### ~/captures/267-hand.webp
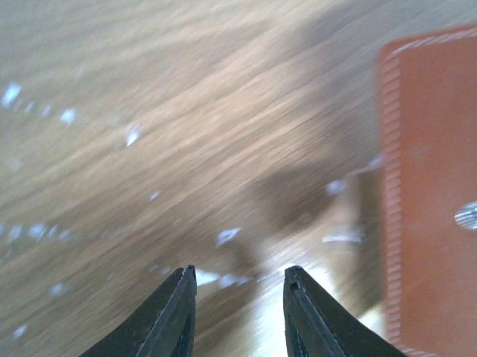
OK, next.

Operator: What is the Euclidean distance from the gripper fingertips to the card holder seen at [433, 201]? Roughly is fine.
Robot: Around 6 centimeters to the card holder seen at [433, 201].
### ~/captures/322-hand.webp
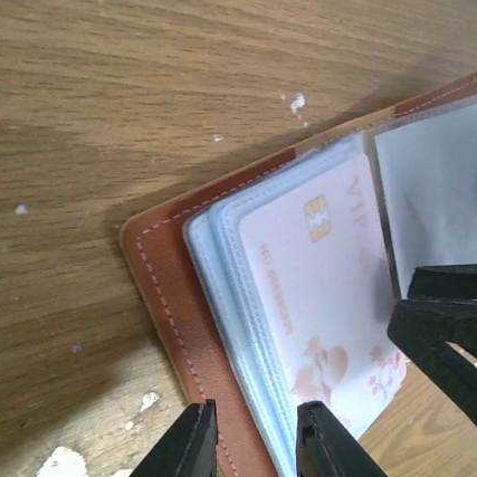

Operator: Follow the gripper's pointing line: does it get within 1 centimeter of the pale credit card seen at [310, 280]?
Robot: no
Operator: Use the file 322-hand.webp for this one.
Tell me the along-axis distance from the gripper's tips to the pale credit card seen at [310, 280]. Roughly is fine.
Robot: Roughly 4 centimeters ahead of the tips.
